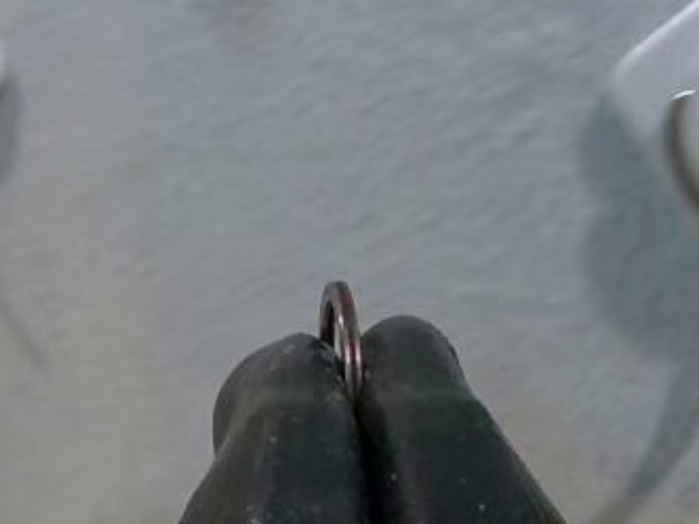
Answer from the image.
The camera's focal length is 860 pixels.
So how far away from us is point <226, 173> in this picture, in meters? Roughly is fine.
about 0.18 meters
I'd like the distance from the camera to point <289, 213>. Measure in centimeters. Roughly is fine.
about 17 centimeters
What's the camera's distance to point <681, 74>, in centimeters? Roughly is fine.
about 12 centimeters
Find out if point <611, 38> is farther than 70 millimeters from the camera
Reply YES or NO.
YES
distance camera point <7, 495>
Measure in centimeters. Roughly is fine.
about 25 centimeters
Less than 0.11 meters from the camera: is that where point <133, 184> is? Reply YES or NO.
NO
